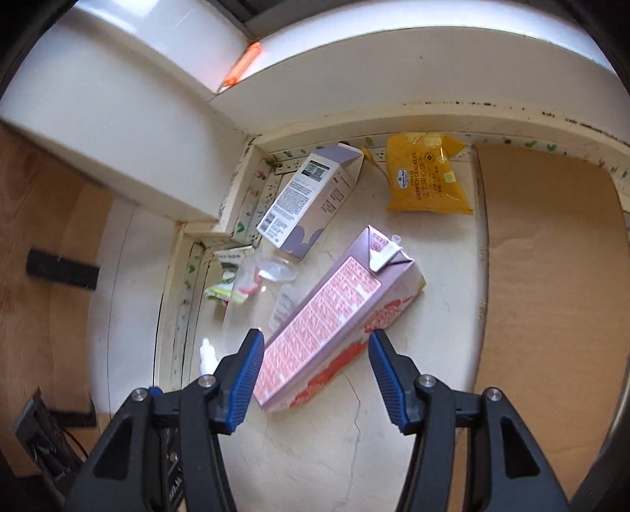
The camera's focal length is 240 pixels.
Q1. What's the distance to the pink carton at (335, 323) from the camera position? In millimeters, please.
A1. Close to 130 mm.

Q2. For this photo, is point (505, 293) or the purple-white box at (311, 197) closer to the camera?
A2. Point (505, 293), I think.

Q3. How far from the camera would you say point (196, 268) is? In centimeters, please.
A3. Approximately 28.2 cm.

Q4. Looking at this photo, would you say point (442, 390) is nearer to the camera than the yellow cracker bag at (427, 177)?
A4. yes

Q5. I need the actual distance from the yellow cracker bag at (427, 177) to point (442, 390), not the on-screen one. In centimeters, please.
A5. Straight line: 12.9 cm.

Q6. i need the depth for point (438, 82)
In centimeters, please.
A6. Its depth is about 11.7 cm.

